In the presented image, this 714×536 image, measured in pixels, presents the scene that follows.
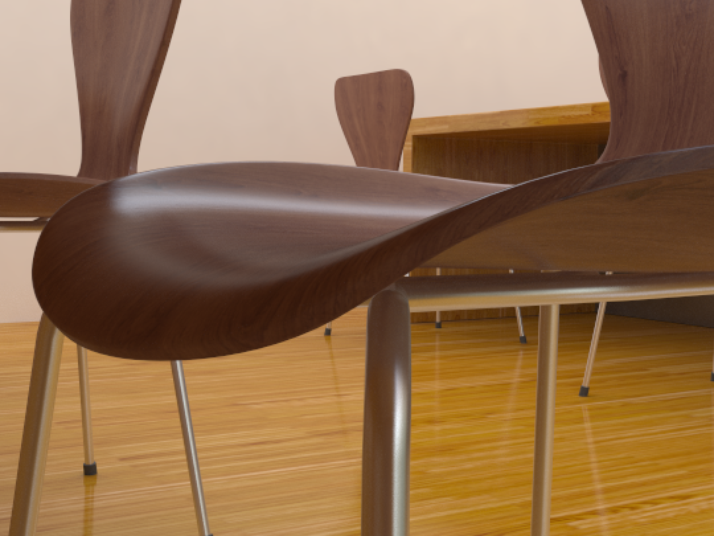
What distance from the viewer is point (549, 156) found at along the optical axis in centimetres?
372

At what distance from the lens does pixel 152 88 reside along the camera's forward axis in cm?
130

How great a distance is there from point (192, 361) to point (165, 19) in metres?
1.52

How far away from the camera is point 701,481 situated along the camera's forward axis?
1.55 m

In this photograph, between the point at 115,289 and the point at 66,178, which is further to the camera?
the point at 66,178

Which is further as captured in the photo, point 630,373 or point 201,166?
point 630,373

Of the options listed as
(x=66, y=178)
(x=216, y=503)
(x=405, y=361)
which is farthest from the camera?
(x=216, y=503)

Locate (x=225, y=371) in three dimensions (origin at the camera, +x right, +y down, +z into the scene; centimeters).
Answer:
(-28, 22, 256)

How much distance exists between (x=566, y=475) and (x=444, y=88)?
278cm

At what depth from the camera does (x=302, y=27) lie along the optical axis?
392 cm

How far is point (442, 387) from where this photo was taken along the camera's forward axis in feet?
7.67

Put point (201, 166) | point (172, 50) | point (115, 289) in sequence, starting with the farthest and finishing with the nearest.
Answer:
point (172, 50)
point (201, 166)
point (115, 289)

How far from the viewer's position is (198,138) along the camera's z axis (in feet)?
12.4

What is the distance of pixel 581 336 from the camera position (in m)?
3.18

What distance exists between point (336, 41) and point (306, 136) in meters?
0.34

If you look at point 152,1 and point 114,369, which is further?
point 114,369

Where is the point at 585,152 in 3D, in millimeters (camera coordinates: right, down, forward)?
(747, -378, 3796)

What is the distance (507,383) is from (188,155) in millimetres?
1706

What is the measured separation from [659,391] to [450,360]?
581 millimetres

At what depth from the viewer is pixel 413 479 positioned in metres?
1.57

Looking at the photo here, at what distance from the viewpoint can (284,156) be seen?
391 cm

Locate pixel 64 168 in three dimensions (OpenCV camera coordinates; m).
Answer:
(-0.86, -0.29, 3.57)

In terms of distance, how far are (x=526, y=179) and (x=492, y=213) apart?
11.3 ft
